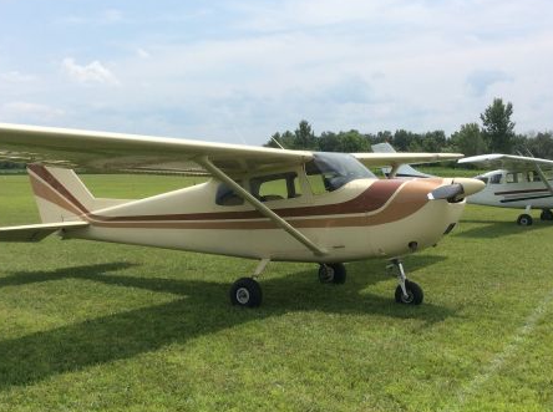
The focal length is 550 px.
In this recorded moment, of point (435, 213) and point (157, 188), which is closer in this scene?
point (435, 213)

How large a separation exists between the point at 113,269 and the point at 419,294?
629 cm

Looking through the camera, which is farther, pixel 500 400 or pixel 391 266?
pixel 391 266

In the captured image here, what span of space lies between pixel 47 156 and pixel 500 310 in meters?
6.01

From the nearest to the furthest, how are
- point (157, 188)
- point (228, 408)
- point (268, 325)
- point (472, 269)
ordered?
point (228, 408), point (268, 325), point (472, 269), point (157, 188)

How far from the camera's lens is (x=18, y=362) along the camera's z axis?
5535 millimetres

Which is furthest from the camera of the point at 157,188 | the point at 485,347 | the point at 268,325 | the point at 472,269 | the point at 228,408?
the point at 157,188

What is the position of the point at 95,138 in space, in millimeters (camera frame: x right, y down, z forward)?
(-1850, -684, 5635)

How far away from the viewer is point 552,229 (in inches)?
652

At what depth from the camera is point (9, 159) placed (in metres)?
6.55

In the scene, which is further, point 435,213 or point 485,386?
point 435,213

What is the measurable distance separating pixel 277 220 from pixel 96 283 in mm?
3888

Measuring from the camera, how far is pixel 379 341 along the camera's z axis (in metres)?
5.88

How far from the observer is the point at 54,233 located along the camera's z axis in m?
10.0

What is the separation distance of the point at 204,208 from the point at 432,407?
5.38 m

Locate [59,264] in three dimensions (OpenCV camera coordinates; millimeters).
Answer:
(-4591, 1243, 11592)

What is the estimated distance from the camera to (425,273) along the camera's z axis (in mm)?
9918

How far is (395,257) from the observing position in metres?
7.56

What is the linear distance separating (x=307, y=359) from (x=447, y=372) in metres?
1.35

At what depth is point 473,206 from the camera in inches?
980

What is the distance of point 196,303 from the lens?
8.06 meters

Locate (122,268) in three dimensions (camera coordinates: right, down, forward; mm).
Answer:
(-3112, 1266, 11082)

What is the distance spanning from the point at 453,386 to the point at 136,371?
2.92 m
